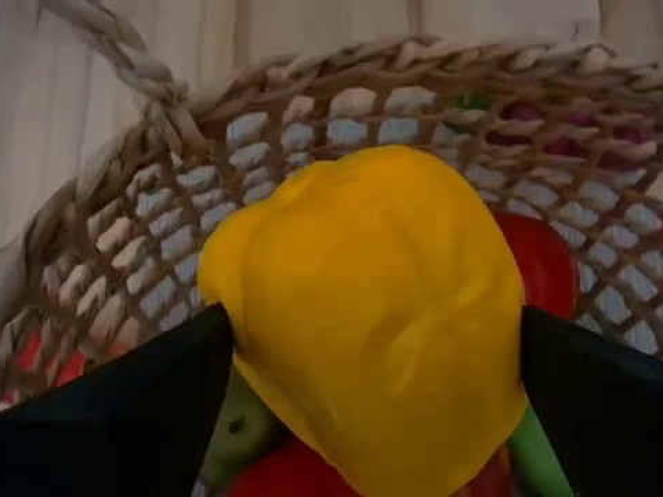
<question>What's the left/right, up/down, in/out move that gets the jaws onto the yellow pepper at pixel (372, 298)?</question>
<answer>Left 0.2 in, then up 0.7 in, then back 0.8 in.</answer>
